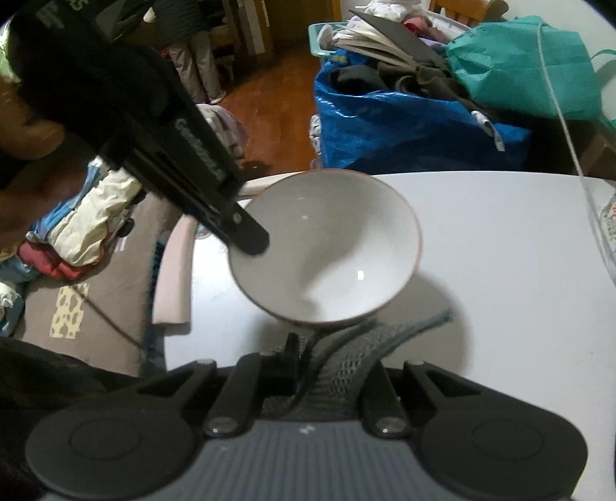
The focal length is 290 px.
Query: 100 centimetres — is the surface at 267,79 closer than that to the camera? Format: JSON
Result: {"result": false}
Query: If you measured straight from the surface at 400,72 to the surface at 267,79 with a ruler, what would you get in cm? Format: JSON
Result: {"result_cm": 255.0}
Query: Camera distance of the surface at 307,61 in cm? Format: JSON
Result: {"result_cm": 245.0}
Query: From where this photo was taken, how far away is the surface at 191,74 in cm? Format: JSON
Result: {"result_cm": 206.0}
Query: the depth at the surface at 511,288 in cm? Format: JSON
Result: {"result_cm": 19.6}
Query: Give me the range from the camera to the surface at 225,303. In cm, please. Format: JSON
Result: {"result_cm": 22.2}
